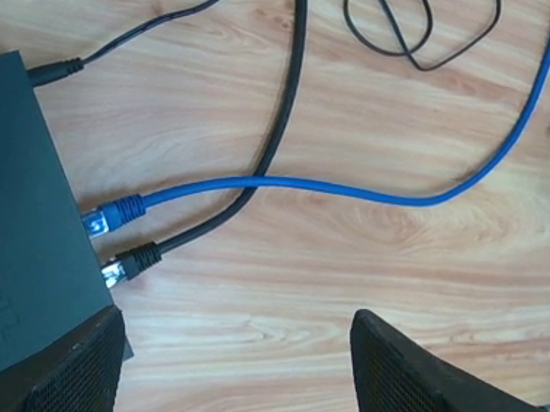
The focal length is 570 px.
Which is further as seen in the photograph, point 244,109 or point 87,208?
point 244,109

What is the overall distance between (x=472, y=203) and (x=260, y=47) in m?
0.21

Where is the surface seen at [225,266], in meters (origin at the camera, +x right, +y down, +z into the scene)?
(-0.030, 0.036, 0.335)

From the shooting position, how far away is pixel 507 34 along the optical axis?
421 millimetres

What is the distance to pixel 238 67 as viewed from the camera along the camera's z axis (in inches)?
12.39

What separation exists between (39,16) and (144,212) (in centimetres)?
10.3

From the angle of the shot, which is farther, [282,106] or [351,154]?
[351,154]

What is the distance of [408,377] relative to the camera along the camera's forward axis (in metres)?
0.10

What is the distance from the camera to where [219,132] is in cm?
31.7

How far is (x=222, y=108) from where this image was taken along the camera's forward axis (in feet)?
1.03

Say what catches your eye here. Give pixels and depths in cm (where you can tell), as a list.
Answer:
- black plug [129,263]: 28.6 cm
- blue cable [347,190]
- blue plug [100,216]: 27.4 cm
- thicker black cable [296,60]

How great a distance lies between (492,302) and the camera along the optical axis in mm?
477

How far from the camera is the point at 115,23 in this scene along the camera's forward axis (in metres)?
0.28

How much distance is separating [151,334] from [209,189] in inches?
3.56

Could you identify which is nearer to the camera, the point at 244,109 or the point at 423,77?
the point at 244,109

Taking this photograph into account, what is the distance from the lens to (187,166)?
0.31 meters

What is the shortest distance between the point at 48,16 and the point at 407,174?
24.7 centimetres

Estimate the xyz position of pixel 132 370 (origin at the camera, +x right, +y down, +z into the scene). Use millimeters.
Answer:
(-82, 95, 316)
